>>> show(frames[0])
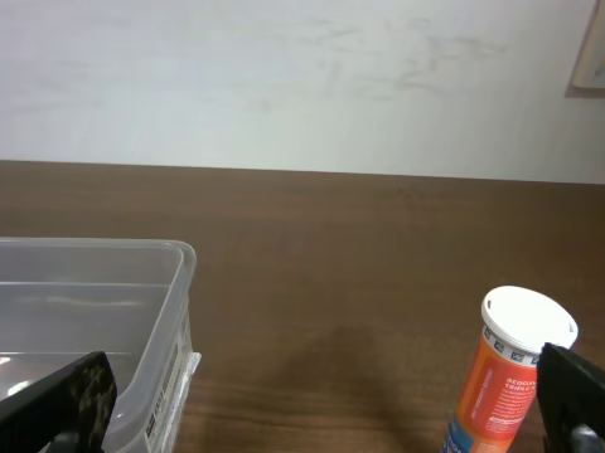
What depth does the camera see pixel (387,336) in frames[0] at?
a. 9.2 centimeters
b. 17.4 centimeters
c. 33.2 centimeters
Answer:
c
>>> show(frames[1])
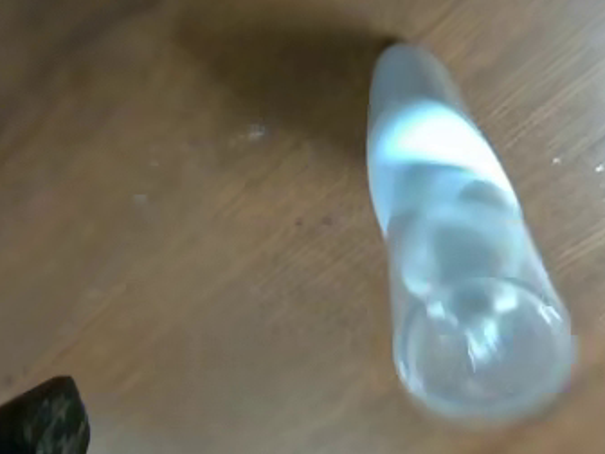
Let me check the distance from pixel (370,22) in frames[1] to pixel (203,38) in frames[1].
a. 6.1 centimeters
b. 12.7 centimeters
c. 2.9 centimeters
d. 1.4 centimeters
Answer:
a
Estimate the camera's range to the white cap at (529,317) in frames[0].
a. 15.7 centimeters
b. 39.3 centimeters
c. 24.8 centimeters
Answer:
a
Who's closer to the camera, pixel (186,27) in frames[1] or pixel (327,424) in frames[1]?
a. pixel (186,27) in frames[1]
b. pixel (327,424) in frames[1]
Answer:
a
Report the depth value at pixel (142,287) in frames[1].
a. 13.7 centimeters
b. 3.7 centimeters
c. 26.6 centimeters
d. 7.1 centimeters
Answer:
c
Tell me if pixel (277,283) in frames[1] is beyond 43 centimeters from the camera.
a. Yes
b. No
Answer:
b
